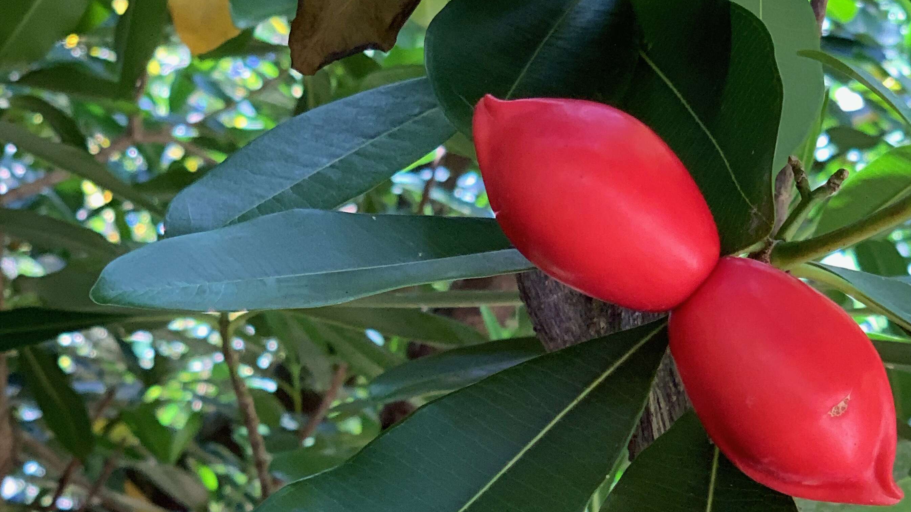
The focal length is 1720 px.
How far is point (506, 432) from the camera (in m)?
0.43
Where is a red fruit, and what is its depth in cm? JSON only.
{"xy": [595, 199], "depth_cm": 38.4}
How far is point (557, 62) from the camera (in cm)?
44.0
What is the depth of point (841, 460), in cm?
38.9
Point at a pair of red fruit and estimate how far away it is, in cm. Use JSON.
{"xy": [714, 304], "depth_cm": 39.4}
